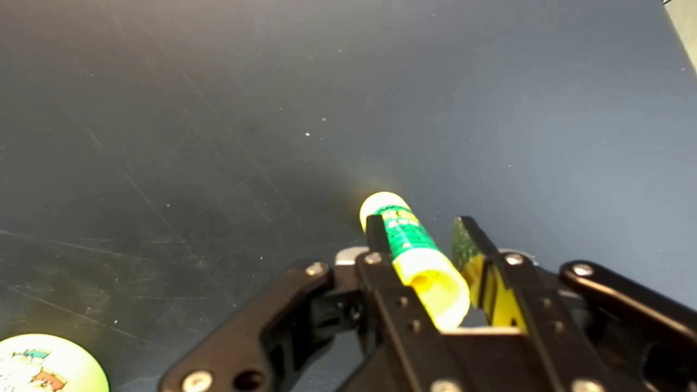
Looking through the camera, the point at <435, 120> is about 24.4 centimetres away.
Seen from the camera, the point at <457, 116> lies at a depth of 24.4 centimetres.
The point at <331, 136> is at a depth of 24.1 centimetres.
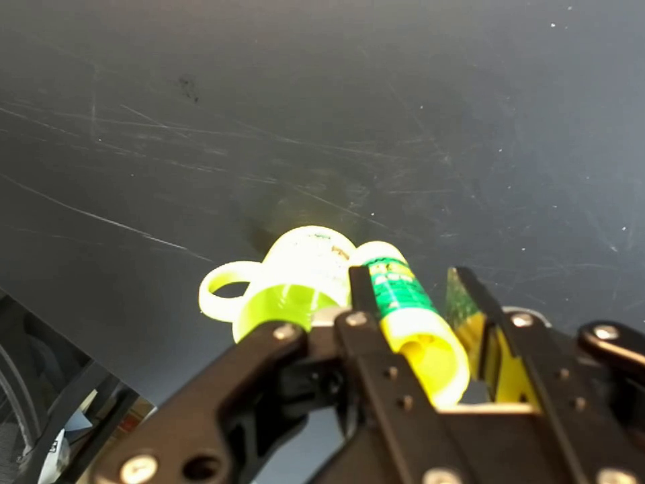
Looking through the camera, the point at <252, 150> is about 37.9 centimetres away.
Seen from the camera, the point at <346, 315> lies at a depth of 12.9 centimetres.
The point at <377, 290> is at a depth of 16.5 centimetres.
